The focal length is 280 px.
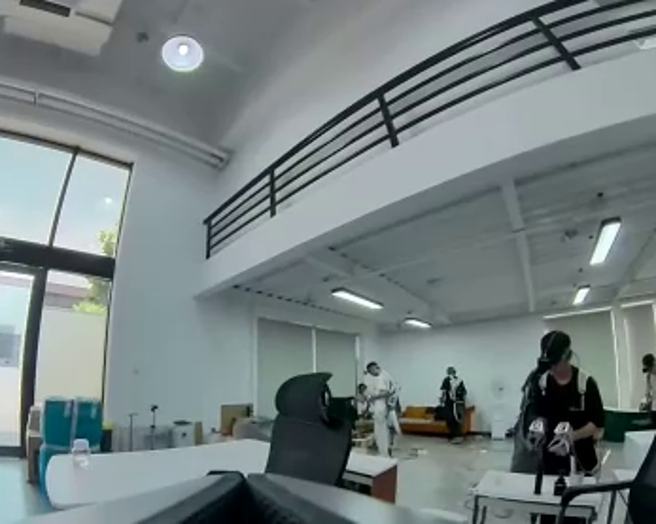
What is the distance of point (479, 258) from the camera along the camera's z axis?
3677 millimetres

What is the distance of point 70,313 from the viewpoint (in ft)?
8.473

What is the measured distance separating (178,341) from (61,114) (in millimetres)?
3742

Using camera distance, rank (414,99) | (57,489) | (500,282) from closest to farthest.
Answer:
(57,489) → (414,99) → (500,282)

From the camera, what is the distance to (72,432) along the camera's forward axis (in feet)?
4.771

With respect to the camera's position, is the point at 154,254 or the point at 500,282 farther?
the point at 500,282

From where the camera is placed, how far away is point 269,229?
9.694 feet

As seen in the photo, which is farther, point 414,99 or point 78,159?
point 78,159

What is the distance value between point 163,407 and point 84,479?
114.74 inches

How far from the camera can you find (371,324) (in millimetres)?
6775

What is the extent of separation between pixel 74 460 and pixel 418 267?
13.166ft

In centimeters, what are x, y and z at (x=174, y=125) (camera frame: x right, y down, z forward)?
(-225.9, -227.8, 405.0)

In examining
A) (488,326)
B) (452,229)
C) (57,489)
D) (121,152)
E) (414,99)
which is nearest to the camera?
(57,489)

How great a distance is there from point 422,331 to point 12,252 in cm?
759.2

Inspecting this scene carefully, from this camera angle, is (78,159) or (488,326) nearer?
(78,159)

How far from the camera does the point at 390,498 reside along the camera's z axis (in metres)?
1.700

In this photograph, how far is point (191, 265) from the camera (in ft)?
12.922

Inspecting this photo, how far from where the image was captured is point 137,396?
270.6cm

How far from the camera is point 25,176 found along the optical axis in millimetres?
2525

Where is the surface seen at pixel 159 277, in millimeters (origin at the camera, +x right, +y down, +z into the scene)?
(-2282, 128, 3488)

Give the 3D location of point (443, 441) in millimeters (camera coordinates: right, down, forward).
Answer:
(2525, 3431, 5078)

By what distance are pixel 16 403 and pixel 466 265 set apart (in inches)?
233.26

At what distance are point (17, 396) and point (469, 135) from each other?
489.7cm
